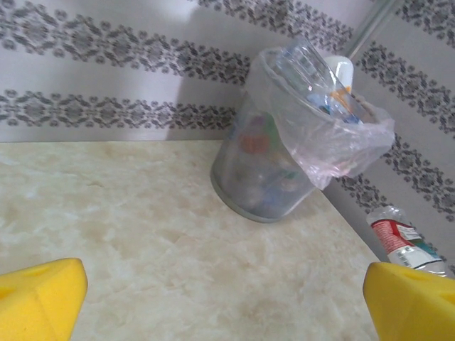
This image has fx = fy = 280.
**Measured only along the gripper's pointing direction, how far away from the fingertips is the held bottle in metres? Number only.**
0.196

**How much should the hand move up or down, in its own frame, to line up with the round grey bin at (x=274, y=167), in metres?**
0.141 down

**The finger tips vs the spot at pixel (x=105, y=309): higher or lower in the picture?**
Higher

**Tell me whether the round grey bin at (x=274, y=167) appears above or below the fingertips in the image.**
Above

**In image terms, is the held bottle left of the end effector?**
Nope

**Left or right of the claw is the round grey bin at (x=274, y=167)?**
right

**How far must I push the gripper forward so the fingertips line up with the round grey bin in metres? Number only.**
0.391

